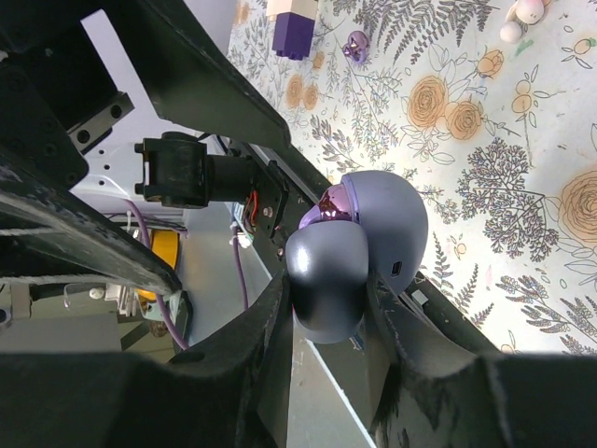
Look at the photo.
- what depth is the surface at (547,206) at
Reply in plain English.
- Maybe 22.5 centimeters.
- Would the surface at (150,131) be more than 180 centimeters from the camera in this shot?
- No
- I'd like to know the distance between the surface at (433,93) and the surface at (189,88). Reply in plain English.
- Straight line: 20.0 centimeters.
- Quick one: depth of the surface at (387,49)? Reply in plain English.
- The depth is 34.4 centimeters.
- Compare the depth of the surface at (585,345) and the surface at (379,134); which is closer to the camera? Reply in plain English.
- The surface at (585,345) is the nearer one.
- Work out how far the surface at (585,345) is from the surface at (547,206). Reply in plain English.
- Straight line: 8.0 centimeters.
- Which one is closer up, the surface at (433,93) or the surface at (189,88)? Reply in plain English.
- I'd say the surface at (189,88).
